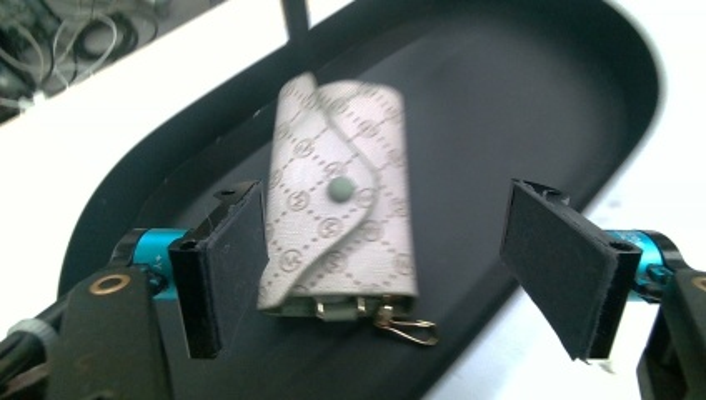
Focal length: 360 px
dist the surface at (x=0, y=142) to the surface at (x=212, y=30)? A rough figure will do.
0.14 meters.
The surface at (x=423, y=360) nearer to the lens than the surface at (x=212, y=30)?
Yes.
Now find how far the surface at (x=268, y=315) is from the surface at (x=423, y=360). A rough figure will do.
0.07 meters.
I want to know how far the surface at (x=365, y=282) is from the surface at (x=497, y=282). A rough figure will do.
0.06 meters.
